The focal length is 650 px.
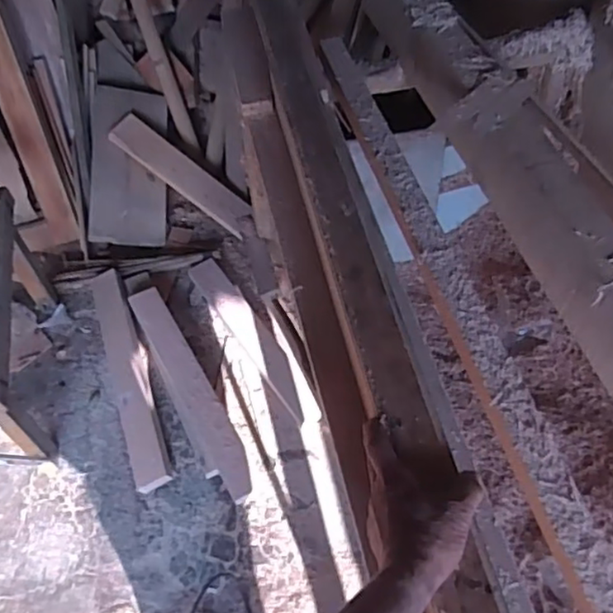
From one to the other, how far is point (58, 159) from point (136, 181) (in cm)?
22.9

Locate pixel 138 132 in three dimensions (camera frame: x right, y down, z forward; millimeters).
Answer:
(-453, -468, 1747)

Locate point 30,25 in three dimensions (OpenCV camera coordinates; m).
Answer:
(-0.712, -0.724, 1.671)

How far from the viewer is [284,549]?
1291 millimetres

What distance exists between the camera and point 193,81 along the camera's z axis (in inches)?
72.84

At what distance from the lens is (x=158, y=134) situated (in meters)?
1.780

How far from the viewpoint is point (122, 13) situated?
6.392ft

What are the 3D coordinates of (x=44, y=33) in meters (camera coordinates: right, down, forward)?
(-0.682, -0.710, 1.687)

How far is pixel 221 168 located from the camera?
1816mm

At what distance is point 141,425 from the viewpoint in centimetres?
142.0

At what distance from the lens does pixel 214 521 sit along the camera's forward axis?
4.378 ft

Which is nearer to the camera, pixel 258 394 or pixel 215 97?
pixel 258 394

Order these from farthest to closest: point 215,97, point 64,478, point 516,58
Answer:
point 215,97 > point 64,478 > point 516,58

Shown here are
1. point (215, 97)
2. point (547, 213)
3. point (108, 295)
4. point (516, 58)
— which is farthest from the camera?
point (215, 97)

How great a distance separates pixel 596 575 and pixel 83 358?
4.023ft

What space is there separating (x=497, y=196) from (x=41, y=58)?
4.309 ft

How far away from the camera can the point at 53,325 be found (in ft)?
5.292

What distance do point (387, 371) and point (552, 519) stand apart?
0.258 metres

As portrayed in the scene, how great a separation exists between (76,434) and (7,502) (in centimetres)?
19.1

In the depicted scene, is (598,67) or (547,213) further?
(598,67)

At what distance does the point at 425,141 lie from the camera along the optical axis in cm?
141.6

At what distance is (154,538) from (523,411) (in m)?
0.854

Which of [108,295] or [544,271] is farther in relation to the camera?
[108,295]
